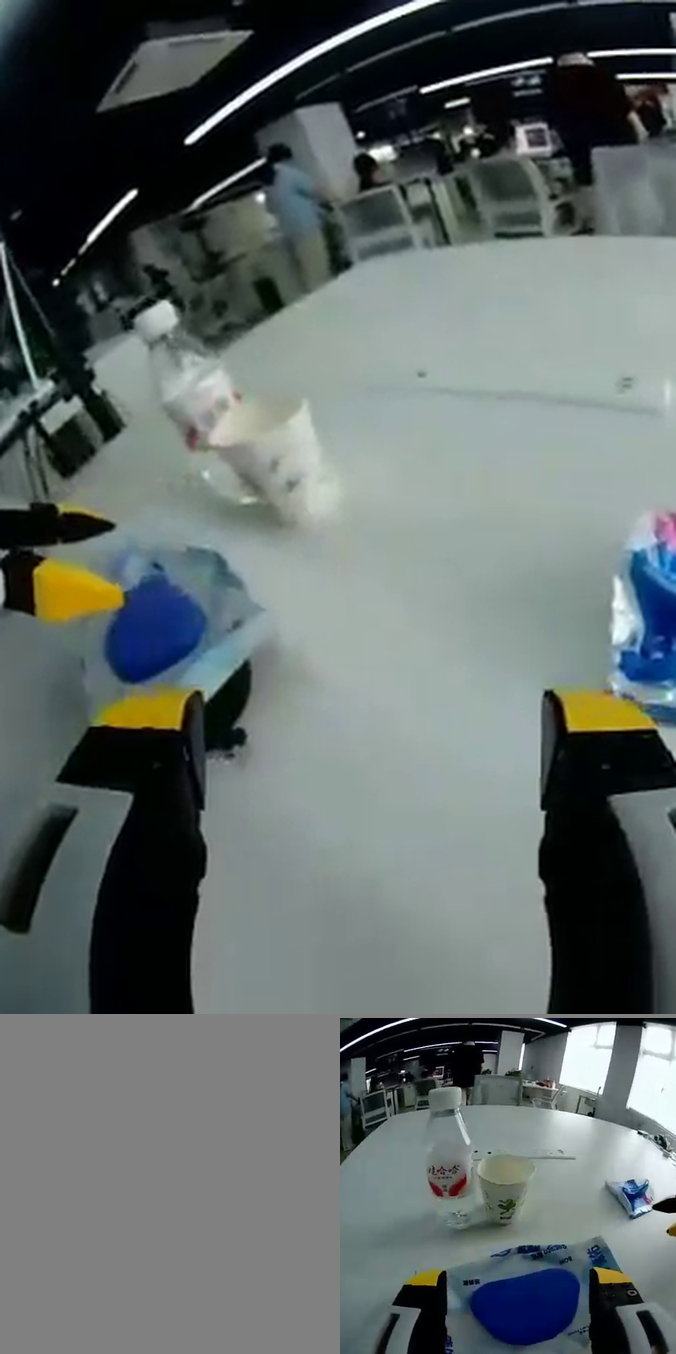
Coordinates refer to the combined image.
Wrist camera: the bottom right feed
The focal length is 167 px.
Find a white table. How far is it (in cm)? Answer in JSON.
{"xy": [591, 1137], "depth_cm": 60.6}
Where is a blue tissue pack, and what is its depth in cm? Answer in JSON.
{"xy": [630, 1196], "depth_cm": 30.0}
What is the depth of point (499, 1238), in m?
0.221
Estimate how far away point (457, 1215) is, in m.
0.204
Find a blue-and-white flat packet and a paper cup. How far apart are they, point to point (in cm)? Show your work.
Blue-and-white flat packet: at (525, 1307), depth ≈ 13.4 cm
Paper cup: at (505, 1188), depth ≈ 18.3 cm
Offset across the image ≈ 11.6 cm
Depth offset = 18.3 − 13.4 = 4.9 cm
Total distance = √(offset across the image² + depth offset²) = √(11.6² + 4.9²) = 12.6 cm
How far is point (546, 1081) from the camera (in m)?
2.902
